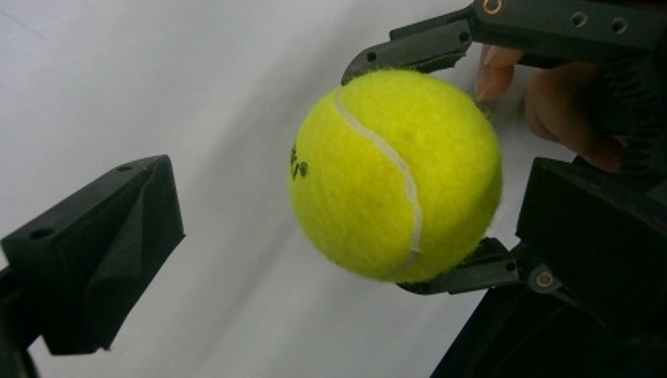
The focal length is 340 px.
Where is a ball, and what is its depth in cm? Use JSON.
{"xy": [397, 175], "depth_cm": 8.4}
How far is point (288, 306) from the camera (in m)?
0.195
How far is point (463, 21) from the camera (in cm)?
10.3
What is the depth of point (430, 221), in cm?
8.5
